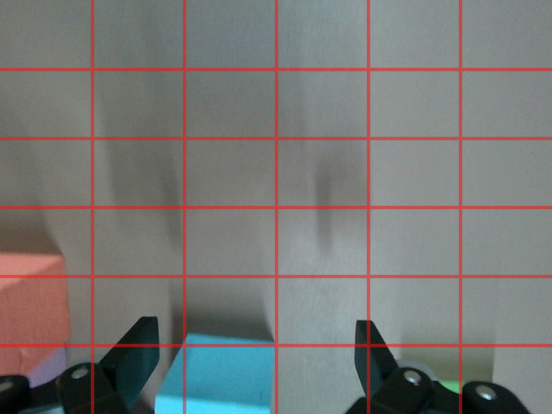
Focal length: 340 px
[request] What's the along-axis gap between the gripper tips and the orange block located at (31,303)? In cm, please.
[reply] 3.3 cm.
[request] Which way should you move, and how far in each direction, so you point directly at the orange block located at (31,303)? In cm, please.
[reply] 13.7 cm left / 0.4 cm up.
